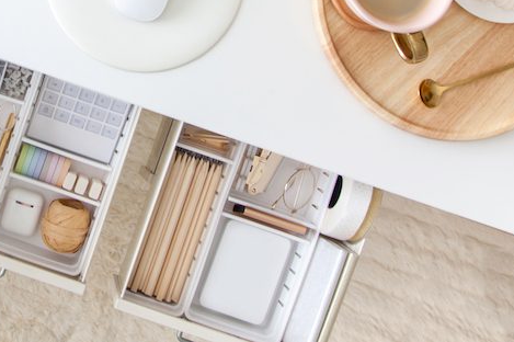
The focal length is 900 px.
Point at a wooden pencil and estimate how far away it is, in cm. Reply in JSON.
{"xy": [195, 235], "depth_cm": 117.5}
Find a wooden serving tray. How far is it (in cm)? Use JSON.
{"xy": [446, 50], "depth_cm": 89.9}
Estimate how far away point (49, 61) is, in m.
0.891
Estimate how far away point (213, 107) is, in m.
0.897
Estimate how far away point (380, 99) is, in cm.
89.4
